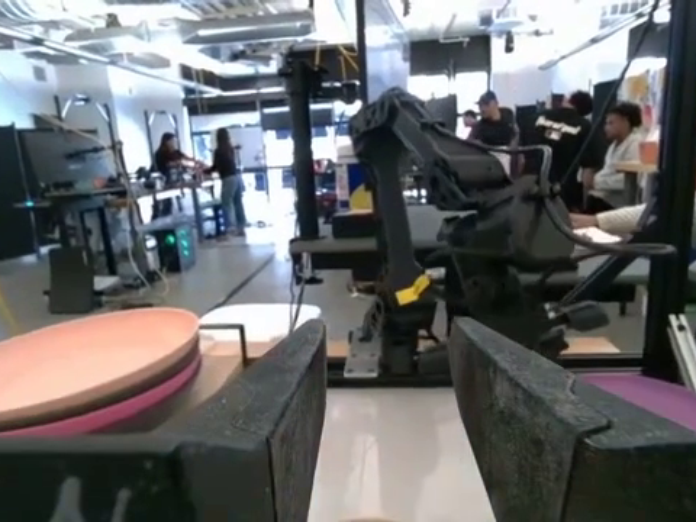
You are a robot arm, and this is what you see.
The image puts the surface at 500,442 at a depth of 0.079 m.
The surface at 366,139 and the surface at 142,390 differ in depth, and the closer of them is the surface at 142,390.
Of the pair the surface at 347,206 and the surface at 208,145, the one farther out is the surface at 208,145.
The estimated distance from the surface at 276,186 to the surface at 500,442 is 4.967 m.
From the viewpoint of this photo, the surface at 189,367 is 0.358 m away.
Measured point to point, the surface at 189,367 and the surface at 347,206 are 0.867 m apart.
The surface at 366,139 and the surface at 208,145 sit about 4.599 m from each other.
Along the camera's viewing axis, the surface at 276,186 is 4.918 m out.
